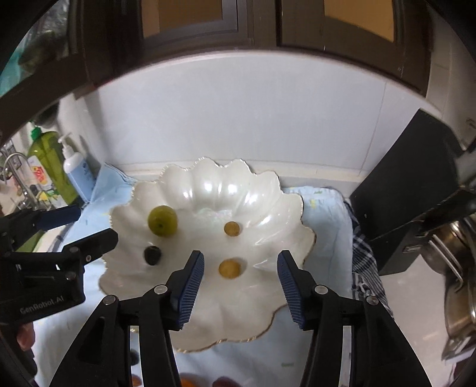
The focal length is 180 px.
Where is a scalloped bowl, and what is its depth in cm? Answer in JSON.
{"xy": [208, 195], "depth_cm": 31.1}
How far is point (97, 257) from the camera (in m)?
0.10
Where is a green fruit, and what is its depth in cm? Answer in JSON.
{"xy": [162, 222], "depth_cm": 25.0}
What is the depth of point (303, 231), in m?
0.21
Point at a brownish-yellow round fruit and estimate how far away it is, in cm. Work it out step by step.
Pixel: (230, 268)
Edges: (218, 268), (241, 268)
Span in the image = 241 - 218 = 23 px
Physical span ≈ 2.8 cm
Depth = focal length * physical span / span in the image = 180 * 2.8 / 23 = 21.9 cm
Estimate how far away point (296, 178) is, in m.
0.32
